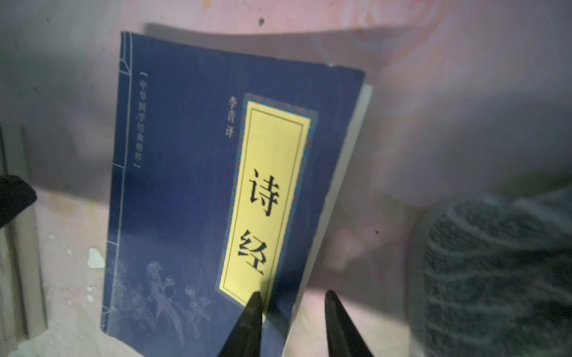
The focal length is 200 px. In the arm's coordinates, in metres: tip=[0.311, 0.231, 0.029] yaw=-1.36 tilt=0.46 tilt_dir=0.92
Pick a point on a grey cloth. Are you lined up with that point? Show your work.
Grey cloth: pixel (491, 250)
Spot straight below the gripper: (287, 296)
Offset right in the picture ≈ 0.082 m
Offset up in the picture ≈ 0.026 m
Picture right, in the arm's axes = (cos(yaw), sin(yaw)) = (cos(-1.36), sin(-1.36)) = (0.209, -0.978)
Picture up, in the arm's axes = (-sin(yaw), cos(yaw)) = (0.978, 0.209)
Move = offset right · picture right + offset up · picture up = 0.082 · (0.209, -0.978) + 0.026 · (0.978, 0.209) = (0.043, -0.075) m
Goal = tip + move = (0.311, 0.231) + (0.043, -0.075) = (0.354, 0.156) m
Distance to move = √(0.043² + (-0.075)²) = 0.086 m
Lined up (within 0.02 m)? 0.086 ≥ 0.02, so no
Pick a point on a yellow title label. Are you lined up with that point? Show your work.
Yellow title label: pixel (275, 129)
Spot straight below the gripper: (287, 296)
Offset right in the picture ≈ -0.003 m
Offset up in the picture ≈ 0.071 m
Picture right, in the arm's axes = (cos(yaw), sin(yaw)) = (cos(-1.36), sin(-1.36)) = (0.209, -0.978)
Picture up, in the arm's axes = (-sin(yaw), cos(yaw)) = (0.978, 0.209)
Move = offset right · picture right + offset up · picture up = -0.003 · (0.209, -0.978) + 0.071 · (0.978, 0.209) = (0.069, 0.018) m
Goal = tip + move = (0.311, 0.231) + (0.069, 0.018) = (0.380, 0.249) m
Distance to move = √(0.069² + 0.018²) = 0.071 m
Lined up (within 0.02 m)? 0.071 ≥ 0.02, so no
